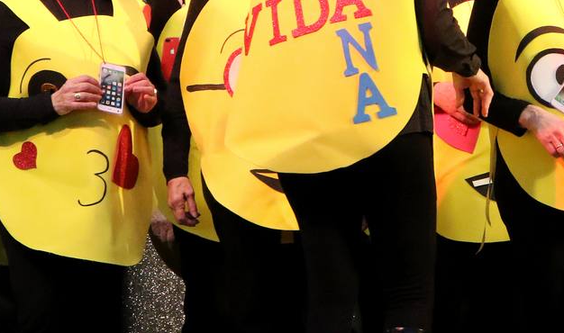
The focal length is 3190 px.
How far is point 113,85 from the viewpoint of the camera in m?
7.42

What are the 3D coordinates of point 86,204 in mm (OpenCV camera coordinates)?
(-450, 88, 7366)

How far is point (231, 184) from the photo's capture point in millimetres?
7691

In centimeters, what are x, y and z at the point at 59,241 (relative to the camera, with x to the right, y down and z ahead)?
(-50, 17, 723)

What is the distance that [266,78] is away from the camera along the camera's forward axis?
6.70 meters

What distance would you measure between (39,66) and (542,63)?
1.19 m

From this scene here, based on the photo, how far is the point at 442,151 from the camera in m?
8.72

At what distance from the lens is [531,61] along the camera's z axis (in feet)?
24.8

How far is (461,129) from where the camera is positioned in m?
8.70

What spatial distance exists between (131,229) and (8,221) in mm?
429

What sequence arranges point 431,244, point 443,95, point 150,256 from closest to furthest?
1. point 431,244
2. point 443,95
3. point 150,256

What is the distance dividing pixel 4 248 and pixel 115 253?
26 centimetres

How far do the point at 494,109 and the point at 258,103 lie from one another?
976mm

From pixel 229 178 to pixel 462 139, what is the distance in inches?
46.1

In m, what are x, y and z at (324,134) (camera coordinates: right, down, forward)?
(0.09, -0.07, 6.54)

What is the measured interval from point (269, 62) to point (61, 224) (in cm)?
82

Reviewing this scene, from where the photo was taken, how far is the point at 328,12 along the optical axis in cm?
658

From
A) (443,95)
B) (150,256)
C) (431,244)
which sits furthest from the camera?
(150,256)

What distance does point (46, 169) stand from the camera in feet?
24.3

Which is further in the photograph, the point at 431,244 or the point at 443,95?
the point at 443,95

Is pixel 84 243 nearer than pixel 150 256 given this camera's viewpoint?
Yes

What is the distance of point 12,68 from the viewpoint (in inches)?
292
